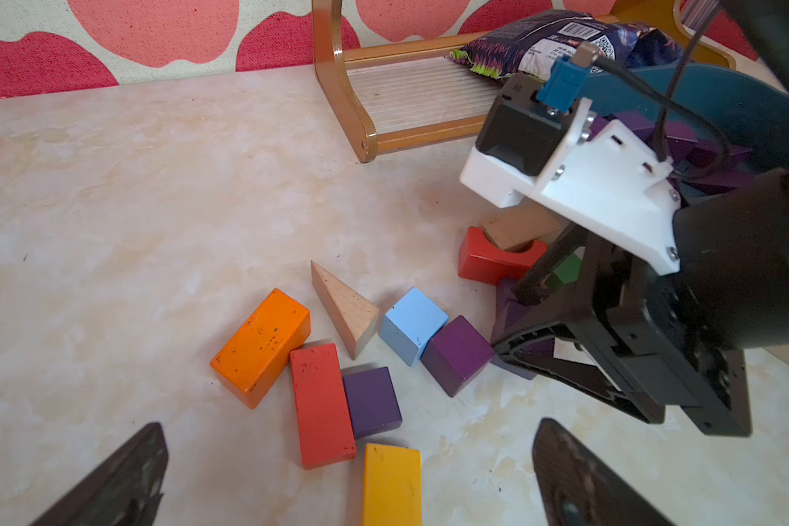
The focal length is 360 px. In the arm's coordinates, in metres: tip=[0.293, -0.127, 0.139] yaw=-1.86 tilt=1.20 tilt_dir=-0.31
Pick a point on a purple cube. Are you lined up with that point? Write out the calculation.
Purple cube: pixel (375, 415)
Where the gripper would land, going straight down: (337, 505)
Offset right in the image ≈ 0.021 m
Offset up in the image ≈ 0.039 m
Image right, in the arm's axes = (cos(yaw), sin(yaw)) = (cos(-1.86), sin(-1.86)) = (-0.285, -0.958)
Image up, in the arm's axes = (-sin(yaw), cos(yaw)) = (0.958, -0.285)
Move = offset right × image right + offset up × image up = 0.021 × (-0.285, -0.958) + 0.039 × (0.958, -0.285) = (0.031, -0.031) m
Target = tip + move = (0.293, -0.127) + (0.031, -0.031) = (0.324, -0.158) m
Length of the move = √(0.031² + (-0.031)²) = 0.044 m
Lined up (within 0.02 m)? 0.044 ≥ 0.02, so no
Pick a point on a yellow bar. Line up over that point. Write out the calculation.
Yellow bar: pixel (393, 504)
Where the gripper would land, going straight down: (337, 505)
Offset right in the image ≈ 0.027 m
Offset up in the image ≈ -0.001 m
Image right, in the arm's axes = (cos(yaw), sin(yaw)) = (cos(-1.86), sin(-1.86)) = (-0.285, -0.958)
Image up, in the arm's axes = (-sin(yaw), cos(yaw)) = (0.958, -0.285)
Move = offset right × image right + offset up × image up = 0.027 × (-0.285, -0.958) + (-0.001) × (0.958, -0.285) = (-0.009, -0.026) m
Target = tip + move = (0.293, -0.127) + (-0.009, -0.026) = (0.284, -0.153) m
Length of the move = √((-0.009)² + (-0.026)²) = 0.028 m
Already lined up (within 0.02 m)? 0.028 ≥ 0.02, so no
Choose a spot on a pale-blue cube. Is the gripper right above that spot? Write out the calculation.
Pale-blue cube: pixel (414, 318)
Where the gripper would land, going straight down: (337, 505)
Offset right in the image ≈ 0.048 m
Offset up in the image ≈ 0.088 m
Image right, in the arm's axes = (cos(yaw), sin(yaw)) = (cos(-1.86), sin(-1.86)) = (-0.285, -0.958)
Image up, in the arm's axes = (-sin(yaw), cos(yaw)) = (0.958, -0.285)
Move = offset right × image right + offset up × image up = 0.048 × (-0.285, -0.958) + 0.088 × (0.958, -0.285) = (0.071, -0.071) m
Target = tip + move = (0.293, -0.127) + (0.071, -0.071) = (0.364, -0.198) m
Length of the move = √(0.071² + (-0.071)²) = 0.100 m
Lined up (within 0.02 m)? 0.100 ≥ 0.02, so no
